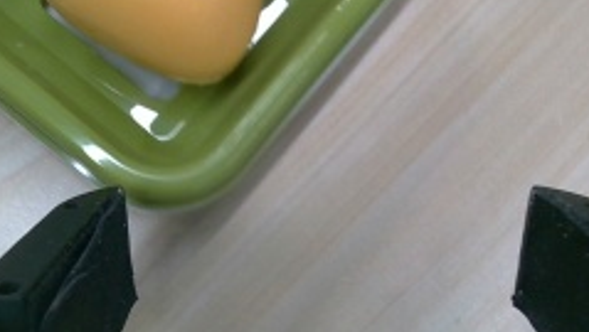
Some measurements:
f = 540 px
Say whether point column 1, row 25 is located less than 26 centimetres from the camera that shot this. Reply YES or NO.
YES
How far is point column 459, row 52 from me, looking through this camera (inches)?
It's 6.9 inches away.
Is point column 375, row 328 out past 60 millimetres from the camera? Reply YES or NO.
YES
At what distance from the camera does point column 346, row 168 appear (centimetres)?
Around 15.8 centimetres.
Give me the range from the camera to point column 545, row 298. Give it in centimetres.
Around 9.1 centimetres.
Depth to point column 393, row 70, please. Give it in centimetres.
It's 16.7 centimetres away.
